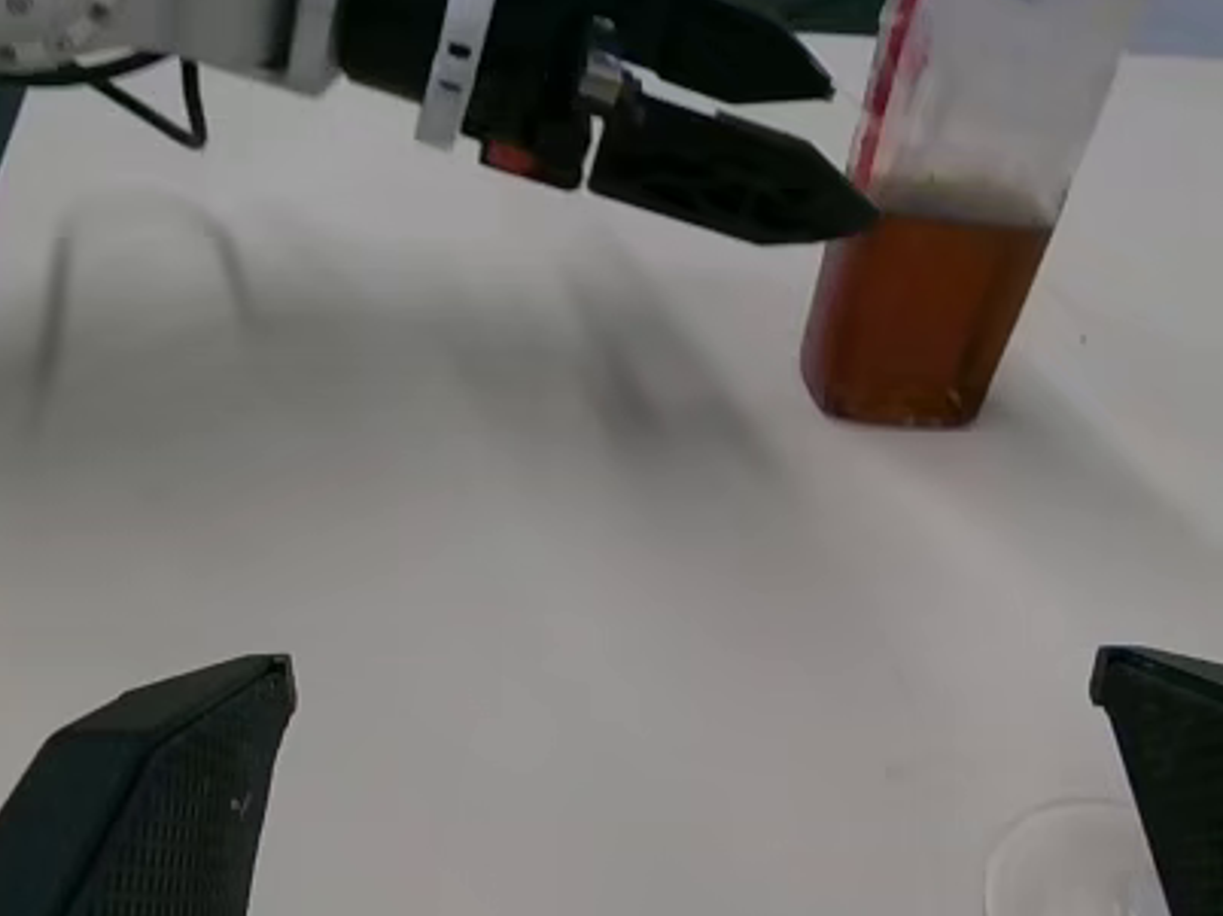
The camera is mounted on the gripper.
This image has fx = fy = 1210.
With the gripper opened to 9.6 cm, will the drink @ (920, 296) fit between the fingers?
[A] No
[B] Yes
[B]

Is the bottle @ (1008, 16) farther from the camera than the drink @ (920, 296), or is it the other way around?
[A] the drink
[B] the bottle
[A]

